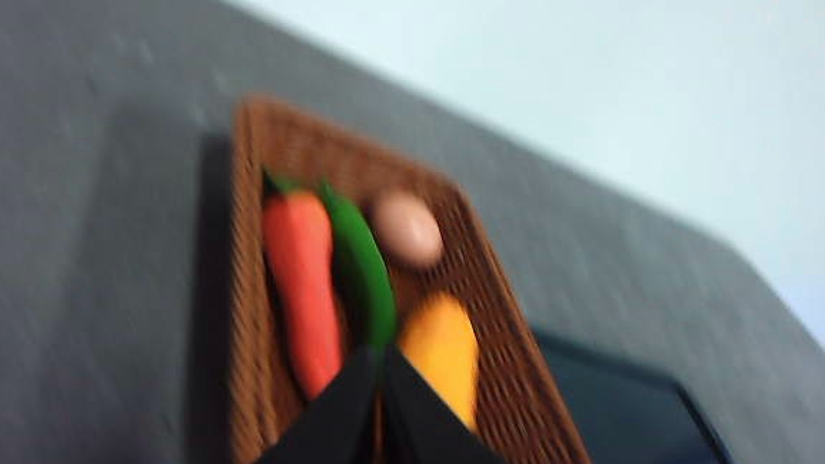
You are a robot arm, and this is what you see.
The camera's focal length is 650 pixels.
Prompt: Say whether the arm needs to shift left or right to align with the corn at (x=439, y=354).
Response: Right

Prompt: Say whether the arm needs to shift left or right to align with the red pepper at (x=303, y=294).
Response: Left

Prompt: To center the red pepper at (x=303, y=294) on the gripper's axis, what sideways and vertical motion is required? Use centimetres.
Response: 4.1 cm left, 9.6 cm down

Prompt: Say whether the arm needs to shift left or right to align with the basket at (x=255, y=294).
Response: Left

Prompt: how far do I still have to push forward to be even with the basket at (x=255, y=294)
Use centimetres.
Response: 15.6 cm

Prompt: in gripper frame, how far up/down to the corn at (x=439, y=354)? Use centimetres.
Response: 12.3 cm down

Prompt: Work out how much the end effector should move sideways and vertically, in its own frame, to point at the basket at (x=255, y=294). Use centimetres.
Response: 5.7 cm left, 6.9 cm down

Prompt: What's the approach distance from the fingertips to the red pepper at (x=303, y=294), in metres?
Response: 0.207 m

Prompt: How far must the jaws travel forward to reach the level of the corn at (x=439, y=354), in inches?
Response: 7.5 in

